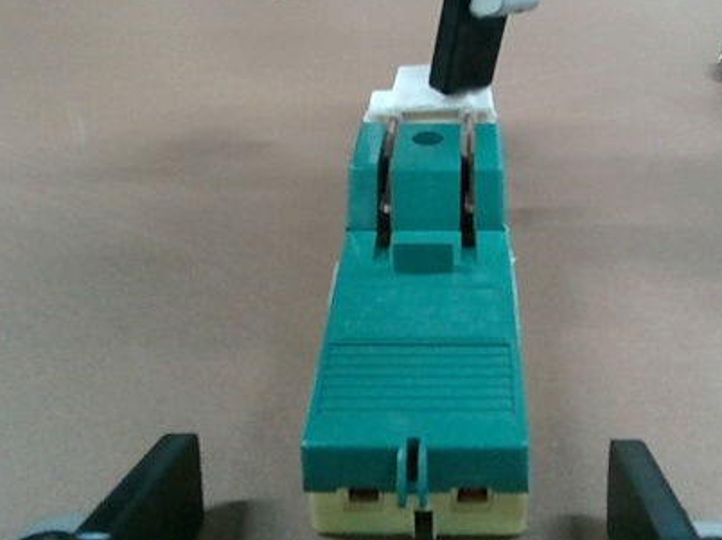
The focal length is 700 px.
<question>the 3d offset from hand to the load switch in hand frame</question>
<answer>The arm brings its fingertips to the load switch by translating the gripper 3 millimetres to the right, 40 millimetres up and 6 millimetres back.</answer>
